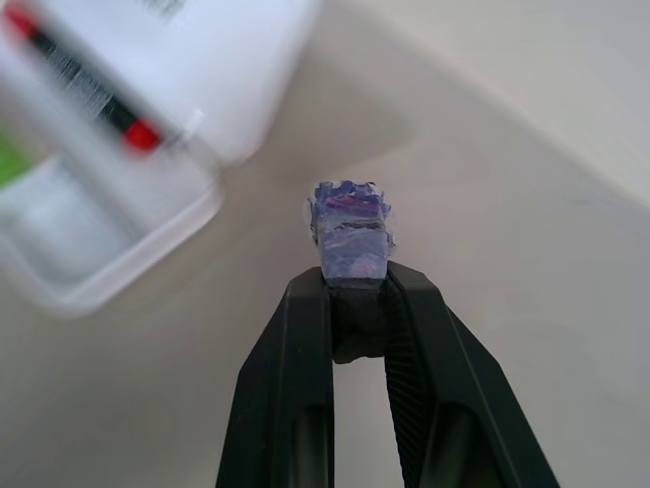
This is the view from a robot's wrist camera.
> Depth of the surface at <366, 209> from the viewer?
95 millimeters
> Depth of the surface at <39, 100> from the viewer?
204 millimeters
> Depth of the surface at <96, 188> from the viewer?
186 millimeters
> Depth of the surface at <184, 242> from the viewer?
182 millimeters
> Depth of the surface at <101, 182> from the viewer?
188 millimeters
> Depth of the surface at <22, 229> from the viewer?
181 millimeters
